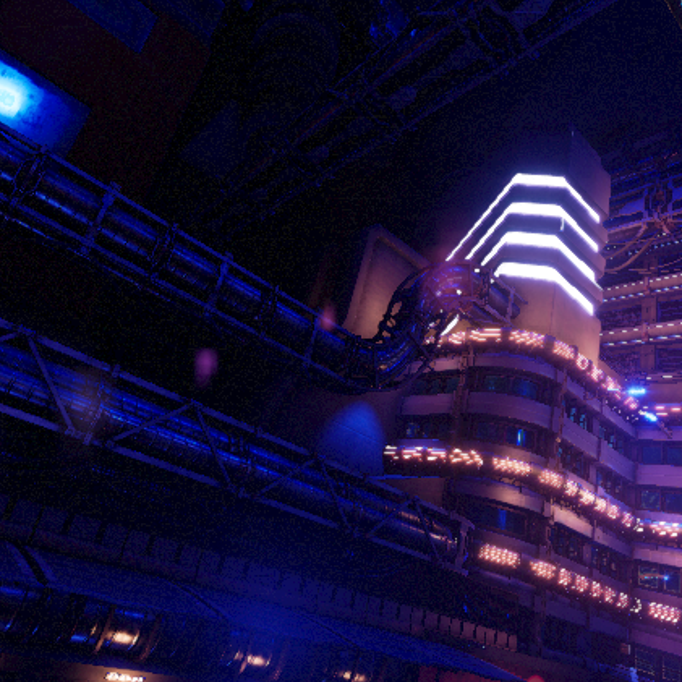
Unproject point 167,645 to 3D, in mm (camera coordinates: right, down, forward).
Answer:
(-5354, 9284, 15263)

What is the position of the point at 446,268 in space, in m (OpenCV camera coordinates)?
(5.75, -4.17, 30.66)

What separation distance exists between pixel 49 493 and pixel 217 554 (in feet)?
20.6

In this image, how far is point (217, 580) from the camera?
16298mm

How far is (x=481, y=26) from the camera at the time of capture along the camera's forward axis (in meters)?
17.2

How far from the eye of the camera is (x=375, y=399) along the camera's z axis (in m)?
34.9

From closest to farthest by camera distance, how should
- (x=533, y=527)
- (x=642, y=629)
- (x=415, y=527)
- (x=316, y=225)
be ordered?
1. (x=415, y=527)
2. (x=533, y=527)
3. (x=642, y=629)
4. (x=316, y=225)

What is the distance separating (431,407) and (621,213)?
90.6ft

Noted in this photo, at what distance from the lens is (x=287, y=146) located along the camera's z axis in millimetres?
23372

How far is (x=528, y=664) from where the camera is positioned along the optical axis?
2611 cm

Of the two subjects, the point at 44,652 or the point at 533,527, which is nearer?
the point at 44,652

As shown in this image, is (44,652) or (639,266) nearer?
(44,652)

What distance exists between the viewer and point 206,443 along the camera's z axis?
53.1 ft

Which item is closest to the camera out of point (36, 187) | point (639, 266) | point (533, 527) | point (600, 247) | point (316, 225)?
point (36, 187)

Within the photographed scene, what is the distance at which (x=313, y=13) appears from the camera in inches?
1647

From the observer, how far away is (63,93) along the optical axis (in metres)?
26.6

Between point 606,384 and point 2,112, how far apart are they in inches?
1509

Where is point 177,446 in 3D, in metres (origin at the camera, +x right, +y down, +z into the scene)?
(-4.83, 3.07, 14.59)

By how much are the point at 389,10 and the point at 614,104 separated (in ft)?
107

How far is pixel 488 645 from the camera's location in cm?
2434

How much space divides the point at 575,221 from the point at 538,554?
2340 cm

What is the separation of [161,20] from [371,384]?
25.9 meters
